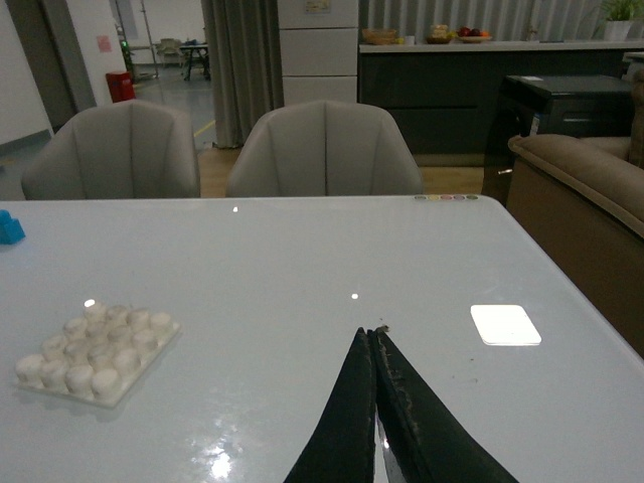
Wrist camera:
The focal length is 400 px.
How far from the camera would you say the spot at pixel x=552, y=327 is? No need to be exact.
51 centimetres
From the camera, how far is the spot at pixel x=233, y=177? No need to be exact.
95 centimetres
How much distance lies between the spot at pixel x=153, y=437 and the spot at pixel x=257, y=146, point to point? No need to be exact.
73 centimetres
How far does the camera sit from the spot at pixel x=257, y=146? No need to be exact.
97 centimetres
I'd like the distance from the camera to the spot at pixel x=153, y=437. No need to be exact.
38 centimetres
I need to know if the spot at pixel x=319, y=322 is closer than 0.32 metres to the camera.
no
